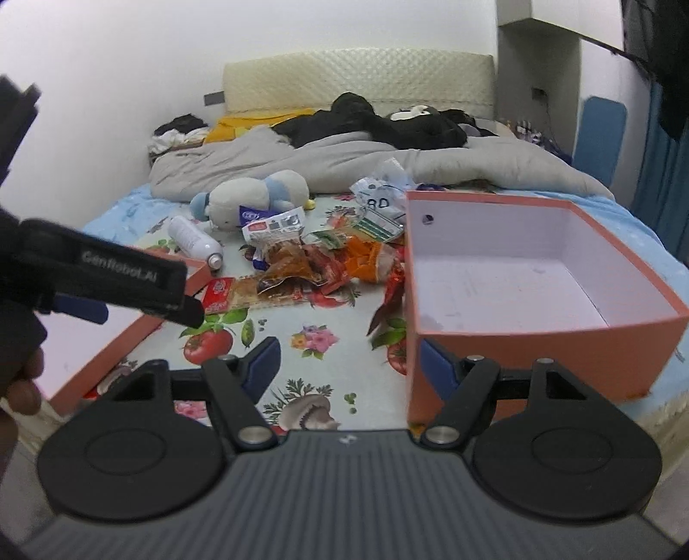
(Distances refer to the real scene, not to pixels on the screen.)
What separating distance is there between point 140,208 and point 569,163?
2.225m

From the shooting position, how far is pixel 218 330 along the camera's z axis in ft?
1.319

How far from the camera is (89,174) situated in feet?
4.058

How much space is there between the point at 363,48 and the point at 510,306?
6.582ft

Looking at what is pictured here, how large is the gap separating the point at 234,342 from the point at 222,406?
0.344m

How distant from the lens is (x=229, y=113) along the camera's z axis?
1.933 meters

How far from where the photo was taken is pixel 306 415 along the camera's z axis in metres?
0.292

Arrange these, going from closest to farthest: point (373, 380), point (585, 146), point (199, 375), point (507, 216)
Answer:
point (199, 375), point (373, 380), point (507, 216), point (585, 146)

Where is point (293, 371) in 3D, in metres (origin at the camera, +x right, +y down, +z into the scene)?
(-0.064, 0.117, 0.342)

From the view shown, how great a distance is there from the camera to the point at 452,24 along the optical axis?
63.03 inches

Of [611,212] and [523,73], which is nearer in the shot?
[611,212]

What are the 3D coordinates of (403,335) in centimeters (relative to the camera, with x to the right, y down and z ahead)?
(6.6, 8.4, 38.4)

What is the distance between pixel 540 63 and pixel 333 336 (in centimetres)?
236.6

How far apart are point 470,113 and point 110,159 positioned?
2270 mm

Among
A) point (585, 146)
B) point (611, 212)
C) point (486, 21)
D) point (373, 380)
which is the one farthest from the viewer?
point (486, 21)

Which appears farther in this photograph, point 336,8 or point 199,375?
point 336,8

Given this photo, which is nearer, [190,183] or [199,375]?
[199,375]

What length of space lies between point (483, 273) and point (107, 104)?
2011mm

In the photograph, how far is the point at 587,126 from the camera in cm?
135.5

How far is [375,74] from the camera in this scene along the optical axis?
70.44 inches

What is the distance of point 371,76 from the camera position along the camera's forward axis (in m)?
1.797

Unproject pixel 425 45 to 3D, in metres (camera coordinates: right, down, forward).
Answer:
(0.495, -1.471, 1.703)

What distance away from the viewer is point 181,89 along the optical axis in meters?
1.895
